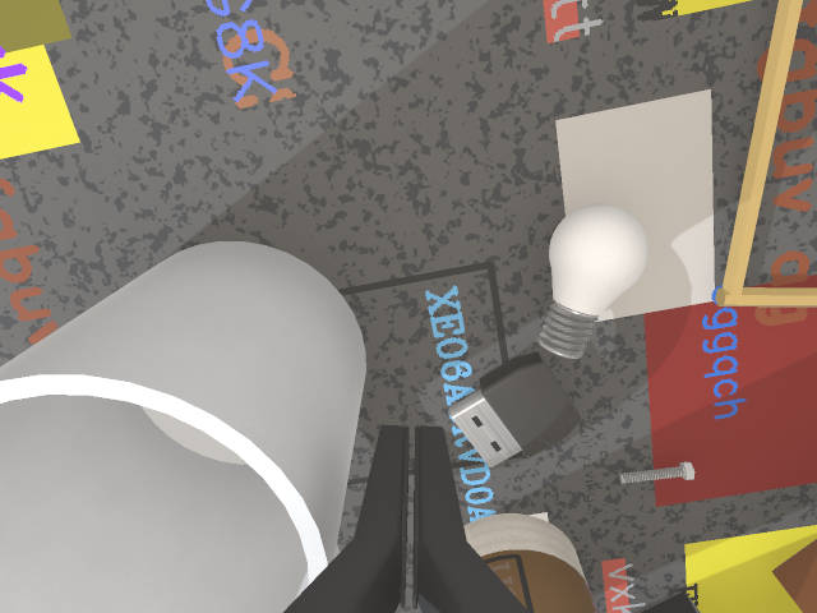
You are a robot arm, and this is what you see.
* **the spot at pixel <802, 286> lateral offset from the gripper axis:** Right by 0.101 metres.
* **left-right and up-down from the gripper axis to the hex key at <758, 174>:** Right by 0.081 metres; up by 0.043 metres.
* **camera range to the bolt at <660, 474>:** 0.167 metres.
